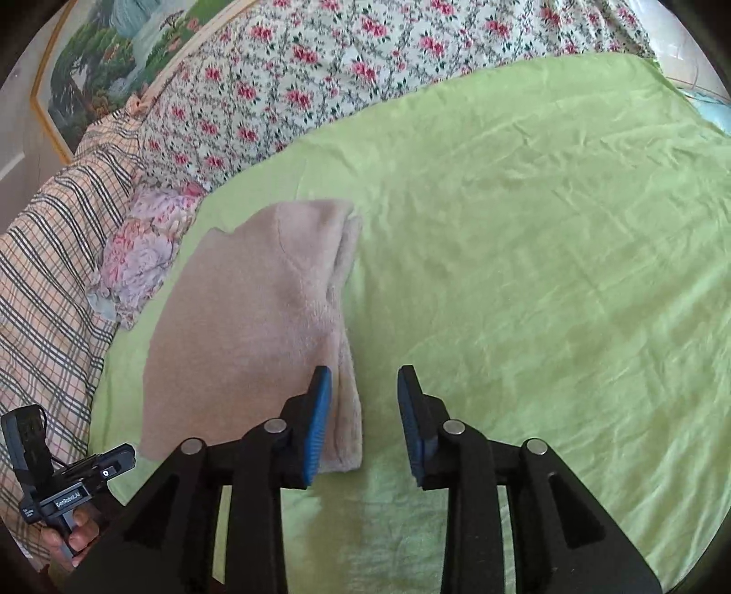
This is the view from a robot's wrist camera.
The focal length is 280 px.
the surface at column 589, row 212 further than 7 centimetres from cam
Yes

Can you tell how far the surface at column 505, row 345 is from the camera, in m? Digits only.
0.134

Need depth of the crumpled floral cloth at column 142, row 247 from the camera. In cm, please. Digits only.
56.1

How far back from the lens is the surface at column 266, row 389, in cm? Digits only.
17.0

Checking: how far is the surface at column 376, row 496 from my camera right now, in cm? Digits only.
11.8

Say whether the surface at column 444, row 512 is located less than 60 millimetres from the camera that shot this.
No

